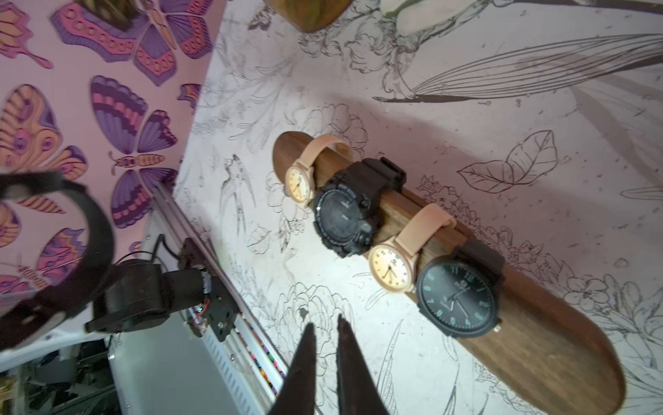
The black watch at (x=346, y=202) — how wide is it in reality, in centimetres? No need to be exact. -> 4 centimetres
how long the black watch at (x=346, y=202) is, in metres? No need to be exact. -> 0.07 metres
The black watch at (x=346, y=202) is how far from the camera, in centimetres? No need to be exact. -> 16 centimetres
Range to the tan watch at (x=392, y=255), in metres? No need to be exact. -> 0.15 metres
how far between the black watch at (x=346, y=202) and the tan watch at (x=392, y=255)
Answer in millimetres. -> 44 millimetres
